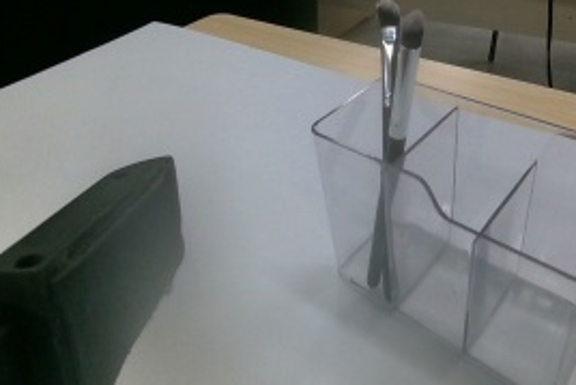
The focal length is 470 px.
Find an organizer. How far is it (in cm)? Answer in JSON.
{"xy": [443, 220], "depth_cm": 18.2}
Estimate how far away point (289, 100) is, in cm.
43.1
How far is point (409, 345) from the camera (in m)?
0.234
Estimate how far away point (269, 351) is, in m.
0.234
